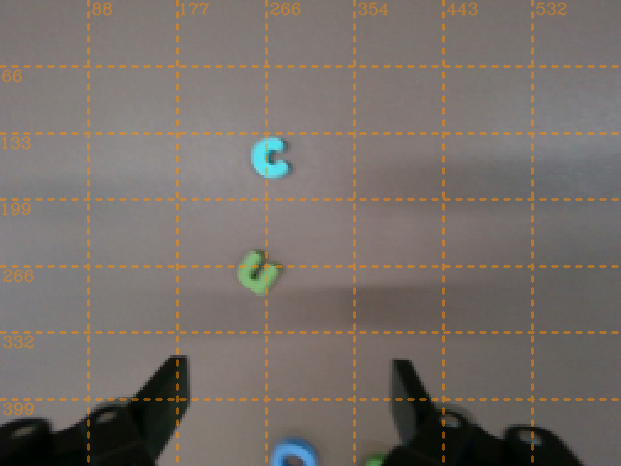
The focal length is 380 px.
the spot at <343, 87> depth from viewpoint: 0.236 meters
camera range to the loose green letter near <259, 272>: 0.260 meters
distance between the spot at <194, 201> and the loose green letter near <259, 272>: 0.067 meters
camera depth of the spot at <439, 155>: 0.236 meters
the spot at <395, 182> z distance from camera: 0.242 meters
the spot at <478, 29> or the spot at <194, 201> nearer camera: the spot at <478, 29>
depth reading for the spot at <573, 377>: 0.249 meters
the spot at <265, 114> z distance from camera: 0.244 meters
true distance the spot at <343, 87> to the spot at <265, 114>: 0.052 meters
